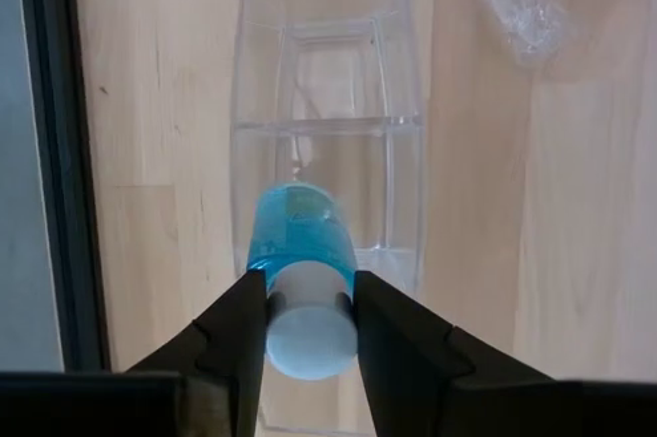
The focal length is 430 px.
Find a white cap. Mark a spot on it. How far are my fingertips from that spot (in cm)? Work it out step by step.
Where the fingertips would meet: pixel (307, 289), depth ~ 11.0 cm
White cap: pixel (311, 335), depth ~ 9.8 cm
Ahead = object depth - fingertip depth = 9.8 - 11.0 = -1.2 cm
Right of the fingertips ~ 0.0 cm
Down from the fingertips ~ 0.9 cm
Straight-line distance = sqrt(ahead**2 + right**2 + down**2) = sqrt((-1.2)**2 + 0.0**2 + 0.9**2) = 1.5 cm
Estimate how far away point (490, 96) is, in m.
0.21
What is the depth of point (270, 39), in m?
0.23
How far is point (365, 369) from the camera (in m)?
0.09
